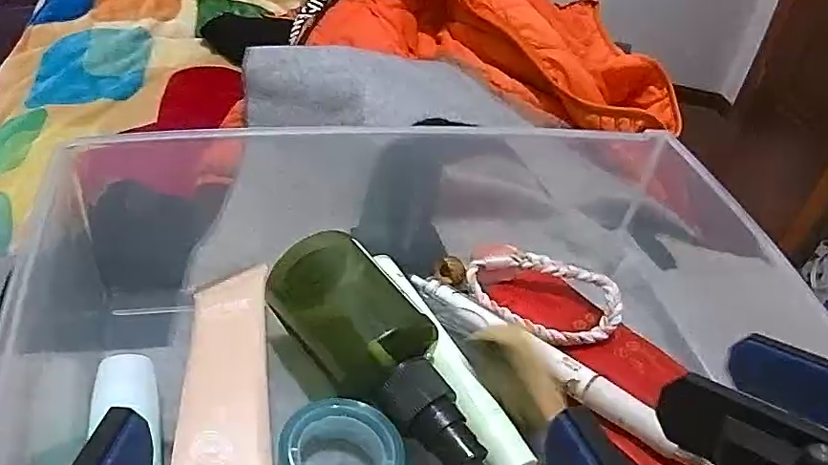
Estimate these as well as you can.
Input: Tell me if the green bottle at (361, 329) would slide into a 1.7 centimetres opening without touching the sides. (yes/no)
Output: no
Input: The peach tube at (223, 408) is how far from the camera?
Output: about 18.4 centimetres
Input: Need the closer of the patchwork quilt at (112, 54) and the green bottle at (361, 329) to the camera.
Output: the green bottle
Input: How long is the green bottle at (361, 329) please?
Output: about 9.6 centimetres
